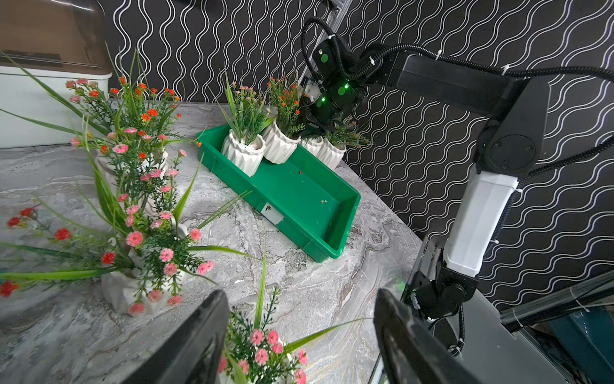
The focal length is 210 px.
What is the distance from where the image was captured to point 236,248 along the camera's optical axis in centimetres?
38.4

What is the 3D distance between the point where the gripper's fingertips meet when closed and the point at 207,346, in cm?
3.9

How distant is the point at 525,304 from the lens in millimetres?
613

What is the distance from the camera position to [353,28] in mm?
788

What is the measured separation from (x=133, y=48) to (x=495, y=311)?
1.18 metres

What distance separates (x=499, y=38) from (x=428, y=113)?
22.0cm

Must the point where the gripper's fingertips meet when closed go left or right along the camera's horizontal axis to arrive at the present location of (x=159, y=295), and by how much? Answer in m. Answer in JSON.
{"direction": "left", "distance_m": 0.120}

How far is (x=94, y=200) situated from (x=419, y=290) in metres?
0.65

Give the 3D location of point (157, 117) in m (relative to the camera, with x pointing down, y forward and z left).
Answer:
(-0.079, 0.284, 0.191)

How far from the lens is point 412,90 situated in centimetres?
39.3

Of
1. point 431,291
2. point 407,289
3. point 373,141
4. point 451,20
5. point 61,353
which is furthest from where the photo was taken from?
point 373,141

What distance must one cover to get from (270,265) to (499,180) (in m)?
0.41

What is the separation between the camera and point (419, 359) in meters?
0.06

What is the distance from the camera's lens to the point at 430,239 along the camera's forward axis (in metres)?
0.76

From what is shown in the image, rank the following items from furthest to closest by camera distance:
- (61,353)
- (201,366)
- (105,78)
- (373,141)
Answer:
(373,141) → (105,78) → (61,353) → (201,366)

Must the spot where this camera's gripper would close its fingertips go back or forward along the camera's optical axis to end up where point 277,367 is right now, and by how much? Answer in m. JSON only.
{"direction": "forward", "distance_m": 0.080}

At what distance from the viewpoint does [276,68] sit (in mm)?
807

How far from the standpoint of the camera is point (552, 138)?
1.736ft

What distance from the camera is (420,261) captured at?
0.65 metres

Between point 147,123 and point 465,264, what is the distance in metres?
0.56

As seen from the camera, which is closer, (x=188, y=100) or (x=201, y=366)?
(x=201, y=366)

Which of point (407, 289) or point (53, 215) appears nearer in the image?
point (53, 215)

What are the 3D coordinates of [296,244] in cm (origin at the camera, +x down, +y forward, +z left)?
(12.2, 44.8, 1.3)

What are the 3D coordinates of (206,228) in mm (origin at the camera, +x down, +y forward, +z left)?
(77, 382, 171)

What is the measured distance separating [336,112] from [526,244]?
0.64 metres

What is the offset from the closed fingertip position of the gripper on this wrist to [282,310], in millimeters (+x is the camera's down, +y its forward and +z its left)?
(148, 257, 32)

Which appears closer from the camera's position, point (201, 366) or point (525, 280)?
point (201, 366)
